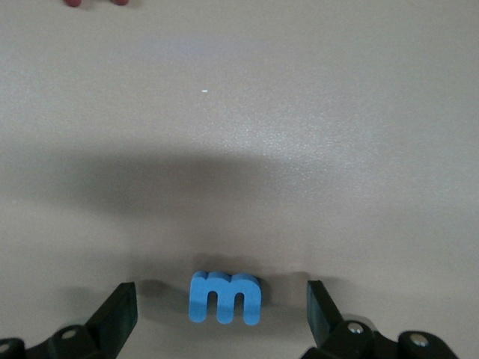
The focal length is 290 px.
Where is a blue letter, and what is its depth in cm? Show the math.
Location: (224, 297)
Opposite edges: (189, 296), (261, 300)
Size in the image = sqrt((261 - 189)^2 + (300 - 296)^2) = 72 px
Actual size ≈ 3.5 cm
Depth = focal length * actual size / size in the image = 290 * 3.5 / 72 = 14.1 cm
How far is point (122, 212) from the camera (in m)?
0.145
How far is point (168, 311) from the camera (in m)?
0.148
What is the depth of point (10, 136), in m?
0.141
